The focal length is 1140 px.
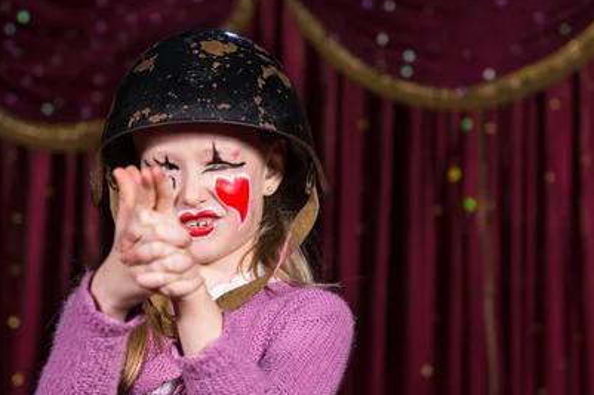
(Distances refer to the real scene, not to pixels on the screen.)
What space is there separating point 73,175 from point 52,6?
45 cm

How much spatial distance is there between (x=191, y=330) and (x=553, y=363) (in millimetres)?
2002

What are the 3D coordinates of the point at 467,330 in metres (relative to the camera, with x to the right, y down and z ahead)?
(0.44, 0.35, 2.97)

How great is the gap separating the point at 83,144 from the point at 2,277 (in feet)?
1.45

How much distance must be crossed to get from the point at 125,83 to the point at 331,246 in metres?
1.67

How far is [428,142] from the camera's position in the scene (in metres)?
3.00

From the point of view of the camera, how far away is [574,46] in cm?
291

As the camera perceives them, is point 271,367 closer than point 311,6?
Yes

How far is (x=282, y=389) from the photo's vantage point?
118cm

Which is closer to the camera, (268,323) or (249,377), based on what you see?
(249,377)

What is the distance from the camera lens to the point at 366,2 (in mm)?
2945

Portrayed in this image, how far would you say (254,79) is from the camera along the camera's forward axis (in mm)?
1358

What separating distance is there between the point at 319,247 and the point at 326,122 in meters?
0.33

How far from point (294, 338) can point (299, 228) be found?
256 millimetres

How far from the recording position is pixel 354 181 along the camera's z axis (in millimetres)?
2978

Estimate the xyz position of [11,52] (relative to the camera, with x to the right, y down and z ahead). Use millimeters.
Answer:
(-762, -387, 3023)

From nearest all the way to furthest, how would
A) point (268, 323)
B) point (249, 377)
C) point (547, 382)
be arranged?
1. point (249, 377)
2. point (268, 323)
3. point (547, 382)

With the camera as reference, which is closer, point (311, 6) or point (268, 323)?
point (268, 323)

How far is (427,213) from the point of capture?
2.98 m

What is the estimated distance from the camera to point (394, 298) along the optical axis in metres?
3.01

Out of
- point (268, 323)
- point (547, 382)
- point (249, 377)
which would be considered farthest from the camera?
point (547, 382)

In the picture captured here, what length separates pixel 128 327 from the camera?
3.61 ft

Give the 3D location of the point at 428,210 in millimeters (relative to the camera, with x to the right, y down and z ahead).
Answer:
(344, 35, 2975)
